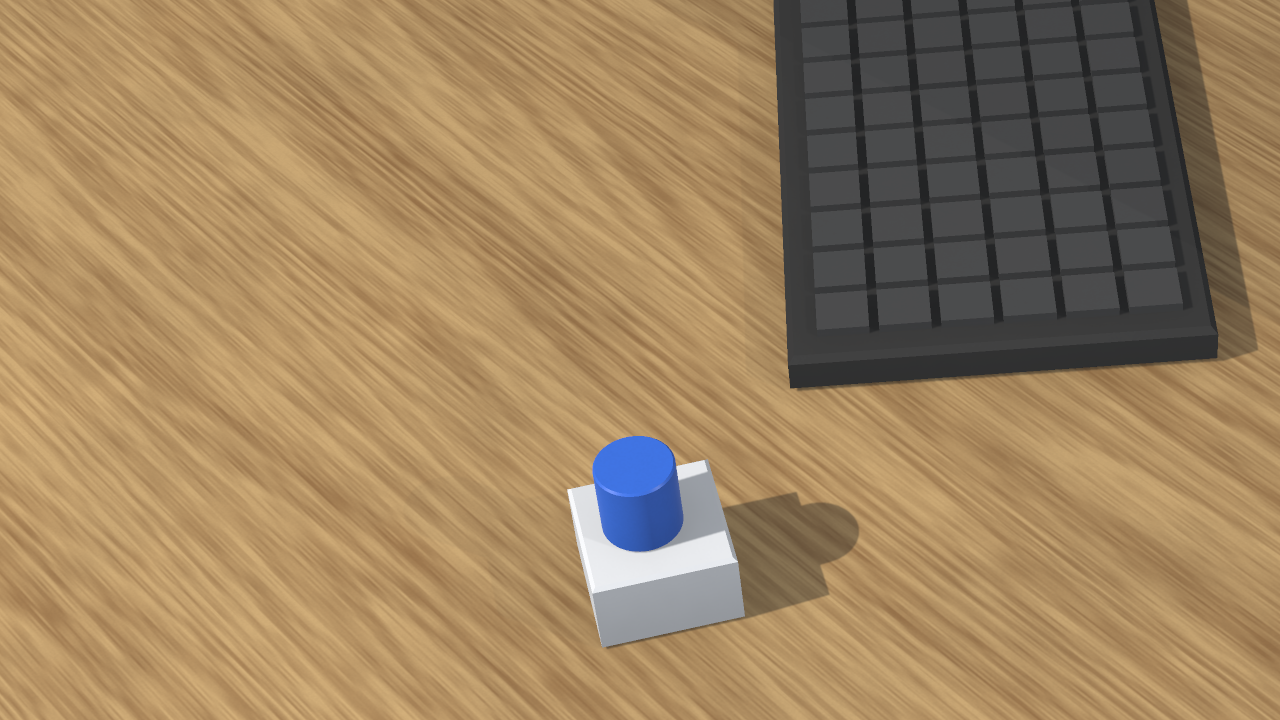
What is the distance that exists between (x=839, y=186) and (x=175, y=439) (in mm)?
226

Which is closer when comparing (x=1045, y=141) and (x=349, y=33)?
(x=1045, y=141)

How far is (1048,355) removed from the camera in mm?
894

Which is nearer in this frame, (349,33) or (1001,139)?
(1001,139)

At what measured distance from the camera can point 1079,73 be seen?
975 mm

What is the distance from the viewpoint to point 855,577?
850 mm

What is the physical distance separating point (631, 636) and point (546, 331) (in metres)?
0.135

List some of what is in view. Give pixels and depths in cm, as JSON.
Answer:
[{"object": "block", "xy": [665, 573], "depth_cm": 82.5}]

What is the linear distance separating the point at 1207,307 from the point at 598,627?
214 millimetres

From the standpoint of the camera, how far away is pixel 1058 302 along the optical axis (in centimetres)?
90.2

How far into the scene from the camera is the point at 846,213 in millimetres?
937

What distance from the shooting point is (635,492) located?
815mm

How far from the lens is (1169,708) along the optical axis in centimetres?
80.4

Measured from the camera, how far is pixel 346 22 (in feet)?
3.496

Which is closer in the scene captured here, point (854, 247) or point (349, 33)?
point (854, 247)

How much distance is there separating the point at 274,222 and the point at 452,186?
0.061 meters

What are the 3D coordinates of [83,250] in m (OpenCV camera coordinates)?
(-0.187, -0.037, 0.991)

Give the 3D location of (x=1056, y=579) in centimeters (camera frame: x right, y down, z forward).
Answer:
(11.9, 6.3, 84.1)
